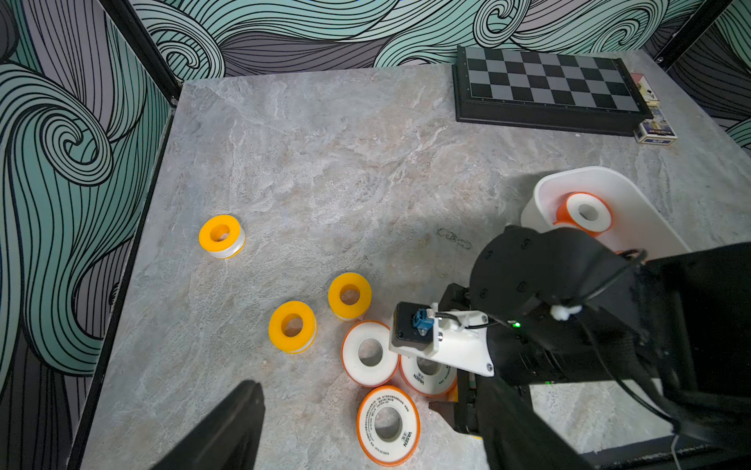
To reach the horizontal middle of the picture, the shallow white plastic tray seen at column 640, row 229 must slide left.
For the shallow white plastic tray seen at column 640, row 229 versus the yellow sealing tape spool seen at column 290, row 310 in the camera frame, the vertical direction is up.
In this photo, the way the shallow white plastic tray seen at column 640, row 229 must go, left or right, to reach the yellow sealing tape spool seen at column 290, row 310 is left.
